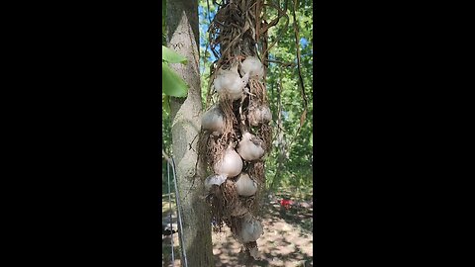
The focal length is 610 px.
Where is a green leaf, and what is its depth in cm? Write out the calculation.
Pixel: (172, 82)
Endpoints: (161, 63), (182, 96)
Apparent size = √((182 - 161)² + (96 - 63)²) = 39 px
Physical size ≈ 6.0 cm
Distance = focal length × physical size / apparent size = 610 × 6.0 / 39 = 93.8 cm
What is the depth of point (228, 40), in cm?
92.9
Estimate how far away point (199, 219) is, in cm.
100.2
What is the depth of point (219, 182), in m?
0.905
